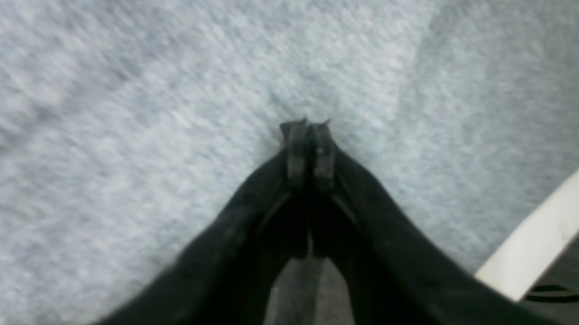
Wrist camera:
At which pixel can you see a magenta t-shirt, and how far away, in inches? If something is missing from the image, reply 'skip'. skip
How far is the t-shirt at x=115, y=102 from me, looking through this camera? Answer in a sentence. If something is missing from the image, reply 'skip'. It's about 4.1 inches away.
